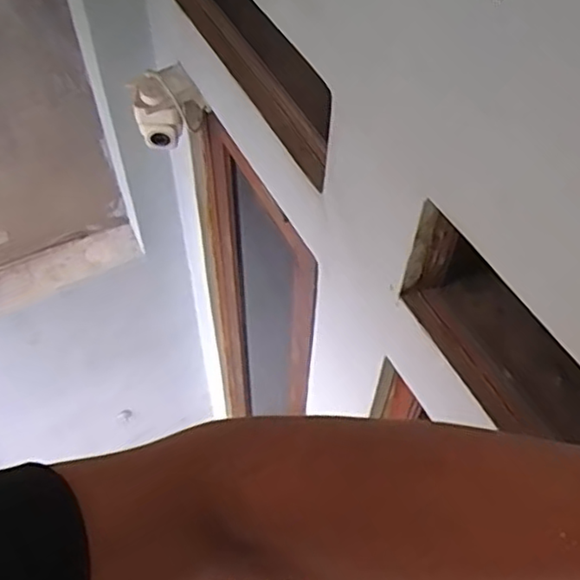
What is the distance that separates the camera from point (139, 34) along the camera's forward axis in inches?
45.87

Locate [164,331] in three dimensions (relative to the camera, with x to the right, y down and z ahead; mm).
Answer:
(-309, 100, 1650)

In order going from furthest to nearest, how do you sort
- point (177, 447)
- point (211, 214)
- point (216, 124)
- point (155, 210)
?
point (155, 210)
point (211, 214)
point (216, 124)
point (177, 447)

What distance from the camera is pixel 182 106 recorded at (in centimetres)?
105.6

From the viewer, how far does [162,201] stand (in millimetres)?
1531

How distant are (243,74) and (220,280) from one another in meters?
0.716

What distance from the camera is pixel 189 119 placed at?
108.5 centimetres

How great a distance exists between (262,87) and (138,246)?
87.7 cm

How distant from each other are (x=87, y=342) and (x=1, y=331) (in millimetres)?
196

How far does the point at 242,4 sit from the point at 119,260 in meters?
0.939

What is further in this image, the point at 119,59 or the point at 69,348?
the point at 69,348

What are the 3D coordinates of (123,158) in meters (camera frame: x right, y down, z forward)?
(-0.375, -0.296, 1.477)

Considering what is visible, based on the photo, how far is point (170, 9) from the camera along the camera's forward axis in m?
1.090

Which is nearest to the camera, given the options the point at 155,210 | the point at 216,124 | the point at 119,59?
the point at 216,124

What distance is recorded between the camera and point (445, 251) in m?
0.607

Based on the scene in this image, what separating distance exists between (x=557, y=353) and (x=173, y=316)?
3.867 feet

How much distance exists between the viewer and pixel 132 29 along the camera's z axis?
3.763 ft

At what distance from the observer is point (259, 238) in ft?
4.376

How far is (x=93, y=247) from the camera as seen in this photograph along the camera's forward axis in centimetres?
158.4

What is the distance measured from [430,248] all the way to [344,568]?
37.3 centimetres

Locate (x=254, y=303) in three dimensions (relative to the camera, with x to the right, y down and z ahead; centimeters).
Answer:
(-7.6, 2.8, 145.6)

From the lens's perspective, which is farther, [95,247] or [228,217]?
[95,247]

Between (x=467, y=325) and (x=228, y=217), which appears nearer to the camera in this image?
(x=467, y=325)
